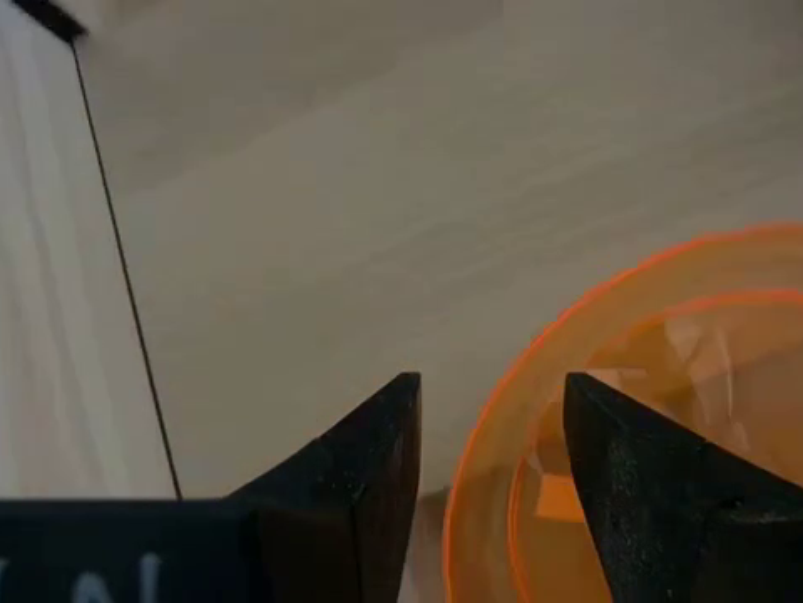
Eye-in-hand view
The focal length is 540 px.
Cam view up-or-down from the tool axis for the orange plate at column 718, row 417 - Down
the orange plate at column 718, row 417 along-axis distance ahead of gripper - 2.1 cm
